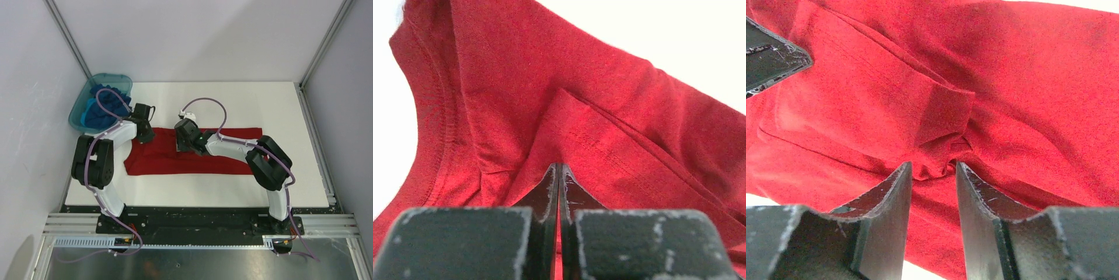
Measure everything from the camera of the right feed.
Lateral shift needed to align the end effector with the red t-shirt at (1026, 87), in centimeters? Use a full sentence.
The off-center distance of the red t-shirt at (1026, 87) from the gripper centerline is 7 centimeters right.

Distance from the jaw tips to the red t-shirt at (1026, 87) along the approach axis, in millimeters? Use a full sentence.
The forward distance from the fingertips along the gripper's axis to the red t-shirt at (1026, 87) is 53 millimeters.

